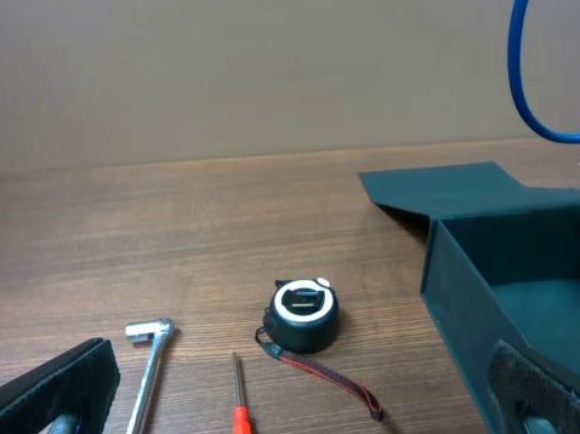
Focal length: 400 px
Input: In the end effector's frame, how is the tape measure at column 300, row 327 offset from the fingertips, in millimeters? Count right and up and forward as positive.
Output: -4, -123, 148
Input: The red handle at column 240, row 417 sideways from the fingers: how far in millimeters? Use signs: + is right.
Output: -40
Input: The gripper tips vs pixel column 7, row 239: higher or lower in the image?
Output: Lower
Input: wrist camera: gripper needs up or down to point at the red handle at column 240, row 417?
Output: down
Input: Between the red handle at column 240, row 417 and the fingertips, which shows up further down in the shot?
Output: The red handle at column 240, row 417
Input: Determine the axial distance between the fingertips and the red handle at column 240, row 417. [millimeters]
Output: 94
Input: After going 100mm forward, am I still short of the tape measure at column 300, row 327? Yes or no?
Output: Yes
